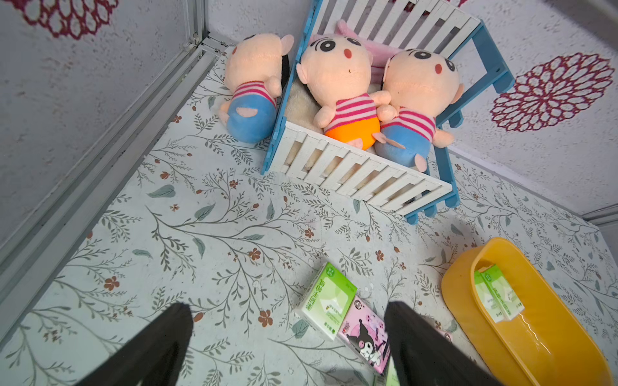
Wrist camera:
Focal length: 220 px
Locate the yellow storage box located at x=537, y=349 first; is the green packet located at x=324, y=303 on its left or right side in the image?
Left.
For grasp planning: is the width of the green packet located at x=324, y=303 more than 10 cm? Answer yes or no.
No.
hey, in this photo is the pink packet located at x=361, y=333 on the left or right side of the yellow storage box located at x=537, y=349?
Left.
